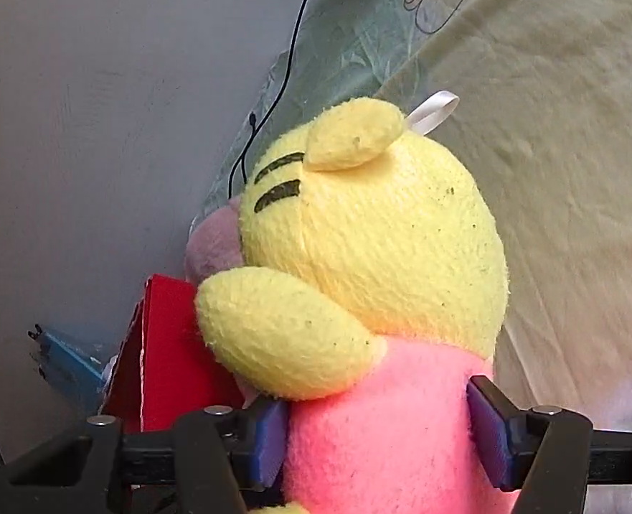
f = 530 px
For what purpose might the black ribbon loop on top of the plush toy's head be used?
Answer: The ribbon loop on the plush toy's head is white rather than black.
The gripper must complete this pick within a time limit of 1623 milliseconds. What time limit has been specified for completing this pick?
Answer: The specified time limit is 1623 milliseconds.
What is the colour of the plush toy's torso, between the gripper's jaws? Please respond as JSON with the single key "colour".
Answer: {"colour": "pink"}
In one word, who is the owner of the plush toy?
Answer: Unknown
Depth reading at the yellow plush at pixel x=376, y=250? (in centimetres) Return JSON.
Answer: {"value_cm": 12.4}
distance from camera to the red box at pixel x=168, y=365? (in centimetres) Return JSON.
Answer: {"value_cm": 38.2}
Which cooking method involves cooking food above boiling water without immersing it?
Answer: Steaming
